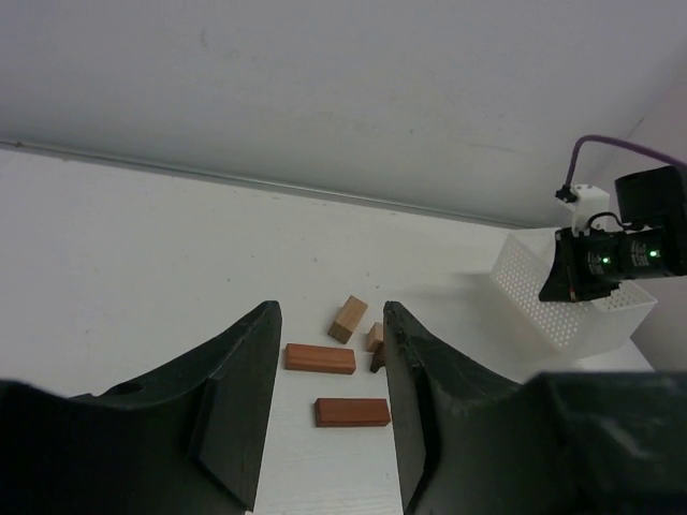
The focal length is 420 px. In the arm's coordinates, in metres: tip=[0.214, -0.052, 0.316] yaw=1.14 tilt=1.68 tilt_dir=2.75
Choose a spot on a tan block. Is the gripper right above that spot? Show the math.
Tan block: pixel (348, 319)
Spot straight below the gripper: below the image
Error right in the image ≈ 0.114 m
Error up in the image ≈ 0.253 m
Image right, in the arm's axes = (cos(yaw), sin(yaw)) = (cos(1.14), sin(1.14)) = (0.418, 0.909)
Image up, in the arm's axes = (-sin(yaw), cos(yaw)) = (-0.909, 0.418)
Move = error right × image right + error up × image up = 0.114 × (0.418, 0.909) + 0.253 × (-0.909, 0.418) = (-0.182, 0.209) m
Goal = tip + move = (0.214, -0.052) + (-0.182, 0.209) = (0.032, 0.157) m
Length of the move = √((-0.182)² + 0.209²) = 0.277 m
Lined up (within 0.02 m)? 0.277 ≥ 0.02, so no
